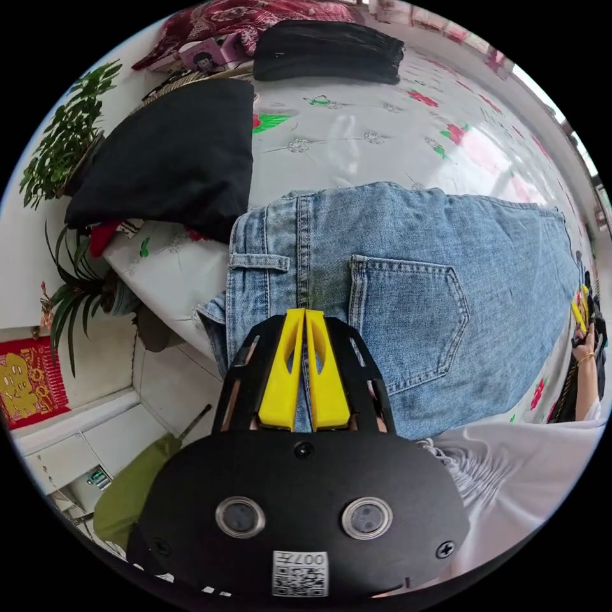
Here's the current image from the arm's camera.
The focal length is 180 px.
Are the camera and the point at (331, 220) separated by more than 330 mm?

no

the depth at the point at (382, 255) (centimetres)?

Depth: 14.7 cm.

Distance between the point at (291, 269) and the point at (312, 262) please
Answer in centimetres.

Best guess: 2.1 cm.

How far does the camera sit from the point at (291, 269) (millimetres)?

Around 165 mm.

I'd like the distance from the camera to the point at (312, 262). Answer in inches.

It's about 6.3 in away.

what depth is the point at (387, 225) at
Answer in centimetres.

Approximately 14.5 cm.

